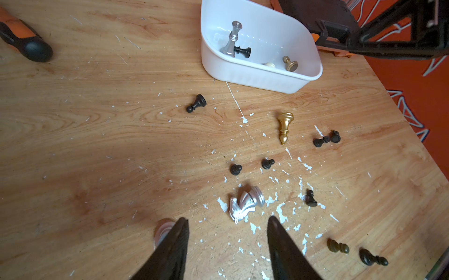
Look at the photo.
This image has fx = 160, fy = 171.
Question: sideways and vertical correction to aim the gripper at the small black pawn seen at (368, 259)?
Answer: Right 23 cm and down 19 cm.

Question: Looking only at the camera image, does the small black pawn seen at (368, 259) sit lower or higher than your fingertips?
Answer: Lower.

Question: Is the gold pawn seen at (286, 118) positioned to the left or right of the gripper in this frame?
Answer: Right.

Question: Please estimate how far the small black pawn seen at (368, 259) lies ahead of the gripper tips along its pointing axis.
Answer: 8 cm.

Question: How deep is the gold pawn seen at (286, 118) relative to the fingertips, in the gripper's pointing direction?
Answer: 21 cm.

